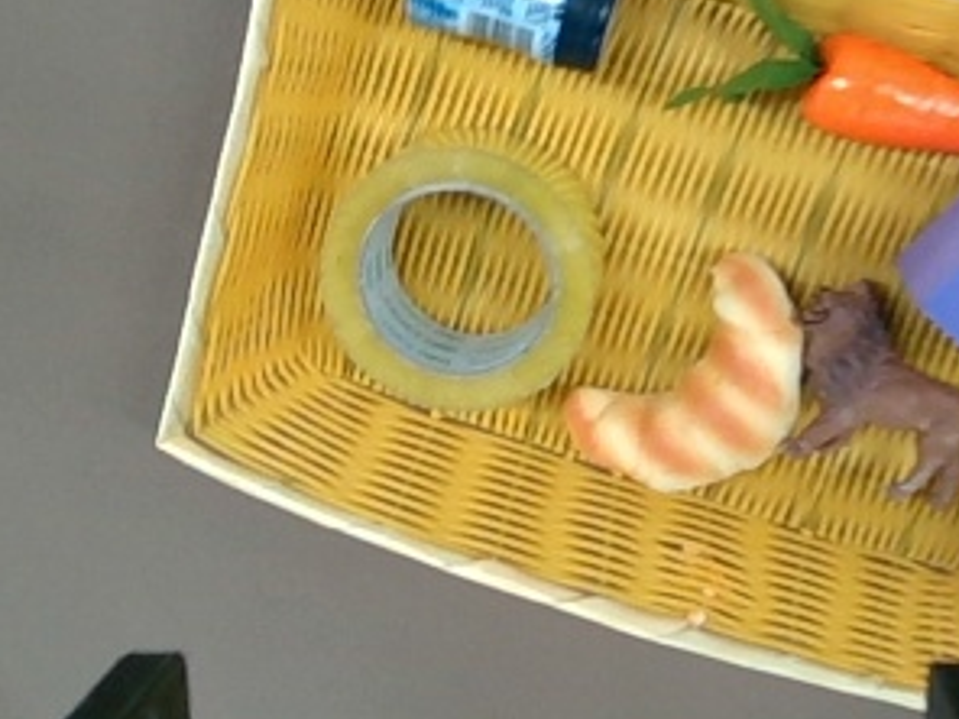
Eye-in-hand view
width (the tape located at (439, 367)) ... 11.1 cm
